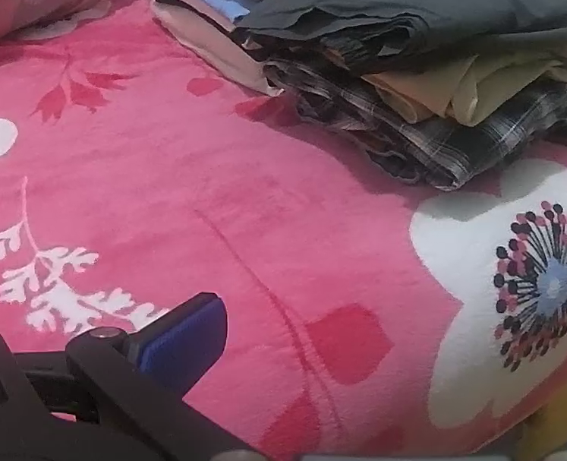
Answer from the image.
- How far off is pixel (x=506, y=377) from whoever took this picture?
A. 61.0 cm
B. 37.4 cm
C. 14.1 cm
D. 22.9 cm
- B
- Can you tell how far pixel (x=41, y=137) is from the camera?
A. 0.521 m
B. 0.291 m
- A
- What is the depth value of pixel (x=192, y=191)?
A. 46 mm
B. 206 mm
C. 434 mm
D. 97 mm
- C
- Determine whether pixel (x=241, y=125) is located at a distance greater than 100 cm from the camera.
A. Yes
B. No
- B
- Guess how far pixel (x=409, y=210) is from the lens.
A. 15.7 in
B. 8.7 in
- A
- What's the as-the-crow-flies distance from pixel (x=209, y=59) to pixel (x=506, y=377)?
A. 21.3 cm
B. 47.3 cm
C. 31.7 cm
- B
